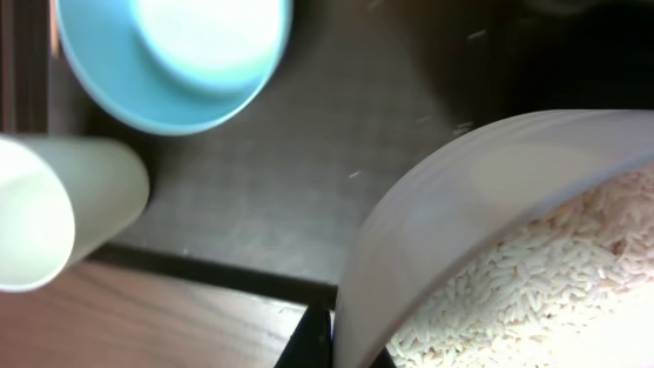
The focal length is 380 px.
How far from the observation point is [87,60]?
205 mm

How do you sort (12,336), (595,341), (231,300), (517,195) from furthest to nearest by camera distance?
(12,336)
(231,300)
(595,341)
(517,195)

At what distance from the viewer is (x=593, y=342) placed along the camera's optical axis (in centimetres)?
12.7

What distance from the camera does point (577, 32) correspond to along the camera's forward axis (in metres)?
0.213

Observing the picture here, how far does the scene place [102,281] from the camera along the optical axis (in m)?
0.277

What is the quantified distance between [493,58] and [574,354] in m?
0.162

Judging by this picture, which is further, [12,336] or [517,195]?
[12,336]

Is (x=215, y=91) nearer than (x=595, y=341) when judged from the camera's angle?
No

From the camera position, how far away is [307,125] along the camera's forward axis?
0.240 meters

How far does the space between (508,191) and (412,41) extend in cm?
17.9

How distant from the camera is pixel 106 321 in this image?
284mm

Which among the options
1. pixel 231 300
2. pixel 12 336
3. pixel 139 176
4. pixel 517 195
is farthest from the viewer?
pixel 12 336

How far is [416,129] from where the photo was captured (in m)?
0.233

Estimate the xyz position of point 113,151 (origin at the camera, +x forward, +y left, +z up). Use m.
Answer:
(0.237, 0.133, 0.020)

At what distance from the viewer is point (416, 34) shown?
0.223 meters

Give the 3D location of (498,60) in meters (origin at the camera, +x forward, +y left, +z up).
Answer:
(0.221, -0.100, 0.072)

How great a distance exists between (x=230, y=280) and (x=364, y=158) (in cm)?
12.6

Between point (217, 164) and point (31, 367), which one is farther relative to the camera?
point (31, 367)

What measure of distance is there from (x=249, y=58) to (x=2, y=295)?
0.264m

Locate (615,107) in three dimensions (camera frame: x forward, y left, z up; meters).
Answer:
(0.219, -0.168, 0.044)

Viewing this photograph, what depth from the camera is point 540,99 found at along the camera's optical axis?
22.2 centimetres

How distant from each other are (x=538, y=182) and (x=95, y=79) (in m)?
0.220

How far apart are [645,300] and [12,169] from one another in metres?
0.267
